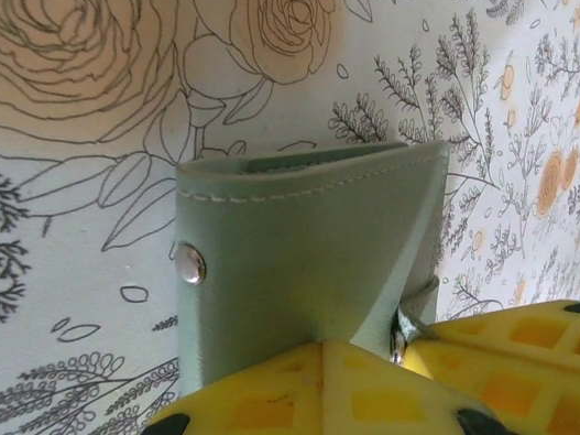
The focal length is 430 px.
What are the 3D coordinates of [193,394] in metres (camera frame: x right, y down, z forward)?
(-0.016, 0.029, 0.072)

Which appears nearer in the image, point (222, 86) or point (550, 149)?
point (222, 86)

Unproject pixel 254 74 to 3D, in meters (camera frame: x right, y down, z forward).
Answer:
(-0.007, -0.028, 0.083)

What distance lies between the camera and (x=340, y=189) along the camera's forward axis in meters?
0.080

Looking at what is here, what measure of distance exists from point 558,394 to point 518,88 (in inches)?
5.62

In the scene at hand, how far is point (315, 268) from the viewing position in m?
0.081

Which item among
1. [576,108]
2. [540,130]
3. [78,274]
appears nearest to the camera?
[78,274]

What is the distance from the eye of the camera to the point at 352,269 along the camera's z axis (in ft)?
0.293

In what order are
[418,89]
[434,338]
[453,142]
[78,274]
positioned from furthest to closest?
[453,142] → [418,89] → [434,338] → [78,274]

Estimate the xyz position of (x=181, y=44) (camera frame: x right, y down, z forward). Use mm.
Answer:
(-18, -29, 72)

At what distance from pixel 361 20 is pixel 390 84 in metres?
0.020

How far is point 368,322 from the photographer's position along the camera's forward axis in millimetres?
99

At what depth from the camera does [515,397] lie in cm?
7.8

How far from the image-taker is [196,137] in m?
0.078

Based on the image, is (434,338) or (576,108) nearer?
(434,338)

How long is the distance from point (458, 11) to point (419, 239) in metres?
0.075

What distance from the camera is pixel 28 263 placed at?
2.54 inches

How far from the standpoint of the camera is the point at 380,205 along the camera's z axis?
9.1 cm

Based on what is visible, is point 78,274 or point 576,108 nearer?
point 78,274

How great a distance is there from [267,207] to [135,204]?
2.3cm

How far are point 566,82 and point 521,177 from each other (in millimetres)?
65

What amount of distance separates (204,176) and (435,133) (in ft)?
0.306

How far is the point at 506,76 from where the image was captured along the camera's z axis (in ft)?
0.542
